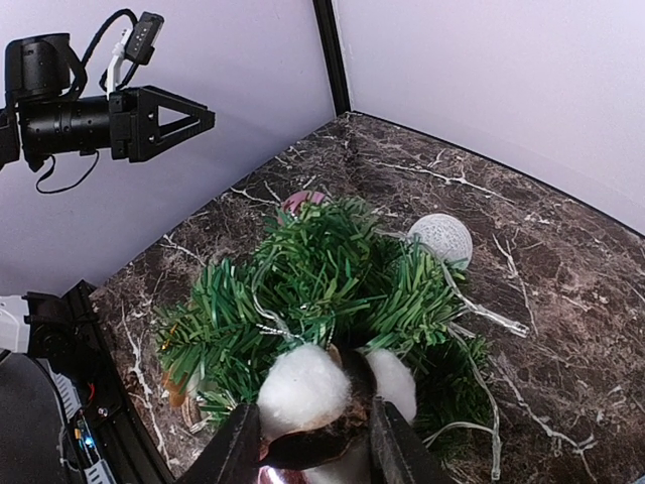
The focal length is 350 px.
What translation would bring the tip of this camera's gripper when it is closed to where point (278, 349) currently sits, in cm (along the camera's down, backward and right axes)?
(-0.8, -4.5, -1.5)

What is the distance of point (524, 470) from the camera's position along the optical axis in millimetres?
255

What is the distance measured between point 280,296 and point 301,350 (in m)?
0.05

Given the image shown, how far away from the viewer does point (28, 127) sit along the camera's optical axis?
23.8 cm

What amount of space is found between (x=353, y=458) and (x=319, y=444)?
12 mm

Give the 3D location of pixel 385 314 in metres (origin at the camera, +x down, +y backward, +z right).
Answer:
(0.030, -0.142, 0.030)

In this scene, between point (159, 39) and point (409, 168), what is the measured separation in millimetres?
500

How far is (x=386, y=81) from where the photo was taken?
27.05 inches

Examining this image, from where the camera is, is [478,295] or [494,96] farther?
[494,96]

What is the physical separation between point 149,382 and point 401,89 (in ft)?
2.33

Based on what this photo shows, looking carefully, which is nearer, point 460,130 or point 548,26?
point 548,26

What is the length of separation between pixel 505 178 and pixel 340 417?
22.96 inches

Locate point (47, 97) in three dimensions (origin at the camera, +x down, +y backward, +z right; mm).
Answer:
(-137, -239, -250)

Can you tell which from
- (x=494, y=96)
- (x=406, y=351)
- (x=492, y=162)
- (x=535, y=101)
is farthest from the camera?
(x=492, y=162)

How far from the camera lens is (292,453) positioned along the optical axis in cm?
8.1

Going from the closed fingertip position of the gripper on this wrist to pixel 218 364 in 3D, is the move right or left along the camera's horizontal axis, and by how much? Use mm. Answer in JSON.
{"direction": "left", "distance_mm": 39}

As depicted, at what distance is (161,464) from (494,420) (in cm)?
38.2

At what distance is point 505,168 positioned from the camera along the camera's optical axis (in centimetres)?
55.5

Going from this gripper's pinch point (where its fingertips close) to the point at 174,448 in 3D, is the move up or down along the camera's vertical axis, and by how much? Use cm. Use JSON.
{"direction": "down", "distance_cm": 19.5}

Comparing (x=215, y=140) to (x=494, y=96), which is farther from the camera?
(x=215, y=140)

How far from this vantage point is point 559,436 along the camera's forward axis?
0.27m

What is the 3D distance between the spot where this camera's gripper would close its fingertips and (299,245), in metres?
0.07

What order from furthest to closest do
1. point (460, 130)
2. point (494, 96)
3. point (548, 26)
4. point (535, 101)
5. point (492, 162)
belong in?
point (460, 130), point (492, 162), point (494, 96), point (535, 101), point (548, 26)

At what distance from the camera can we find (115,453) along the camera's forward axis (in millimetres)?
339

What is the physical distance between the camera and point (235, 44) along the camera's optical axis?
580 mm

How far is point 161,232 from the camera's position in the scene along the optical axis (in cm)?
66.3

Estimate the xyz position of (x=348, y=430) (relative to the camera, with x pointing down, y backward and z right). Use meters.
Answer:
(0.051, -0.084, 0.009)
